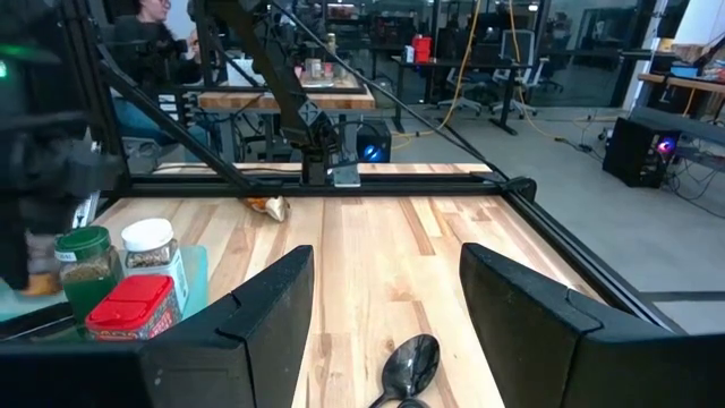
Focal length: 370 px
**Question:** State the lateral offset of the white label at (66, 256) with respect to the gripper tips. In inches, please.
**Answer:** Maybe 11.2 in to the left.

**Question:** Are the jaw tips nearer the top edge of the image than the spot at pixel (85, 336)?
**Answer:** Yes.

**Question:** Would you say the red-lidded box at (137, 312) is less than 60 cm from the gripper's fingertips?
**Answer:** yes

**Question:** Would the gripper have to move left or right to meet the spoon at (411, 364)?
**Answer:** That's right.

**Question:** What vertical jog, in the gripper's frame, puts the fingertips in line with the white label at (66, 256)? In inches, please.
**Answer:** For the arm to point straight at the white label at (66, 256), its up/down shift in the gripper's own frame is 4.3 in down.

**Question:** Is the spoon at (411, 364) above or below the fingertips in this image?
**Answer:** In the image, the spoon at (411, 364) is below the fingertips.

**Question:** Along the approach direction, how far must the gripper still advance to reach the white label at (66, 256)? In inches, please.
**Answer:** Around 8.0 in to go.

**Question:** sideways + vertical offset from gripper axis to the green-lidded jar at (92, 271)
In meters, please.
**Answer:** Move the gripper 0.269 m to the left and 0.128 m down.

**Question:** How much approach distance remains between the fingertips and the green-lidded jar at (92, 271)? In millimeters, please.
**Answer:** 210 mm in the pointing direction.

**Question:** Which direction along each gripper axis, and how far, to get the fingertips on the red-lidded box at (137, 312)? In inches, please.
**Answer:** In the end effector's own frame, reaching the red-lidded box at (137, 312) takes a move of 7.7 in to the left, 5.3 in down and 6.2 in forward.

